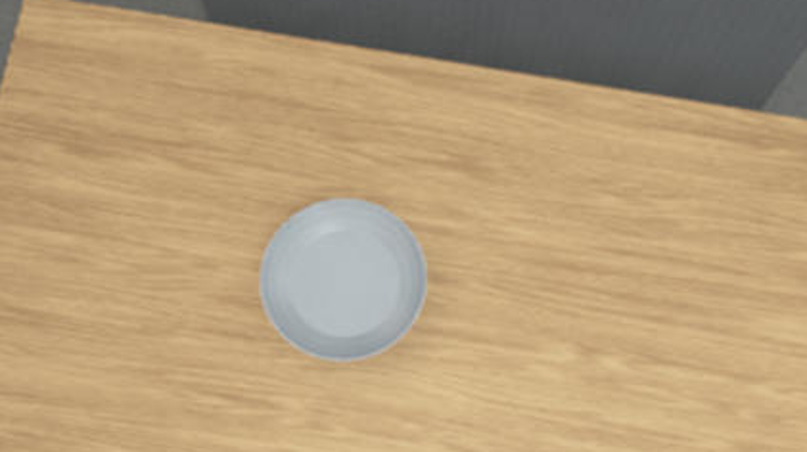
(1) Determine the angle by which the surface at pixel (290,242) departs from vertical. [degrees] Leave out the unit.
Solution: 57
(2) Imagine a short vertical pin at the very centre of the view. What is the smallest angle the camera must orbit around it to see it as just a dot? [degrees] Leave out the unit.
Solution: 17
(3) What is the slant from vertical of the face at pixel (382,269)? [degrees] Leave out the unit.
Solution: 90
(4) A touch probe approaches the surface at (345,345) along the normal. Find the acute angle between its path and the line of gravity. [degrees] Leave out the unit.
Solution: 31
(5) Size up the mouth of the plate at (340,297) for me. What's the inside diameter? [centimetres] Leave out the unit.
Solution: 13.5
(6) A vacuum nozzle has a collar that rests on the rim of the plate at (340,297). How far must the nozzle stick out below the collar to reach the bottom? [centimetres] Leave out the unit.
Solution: 1.5
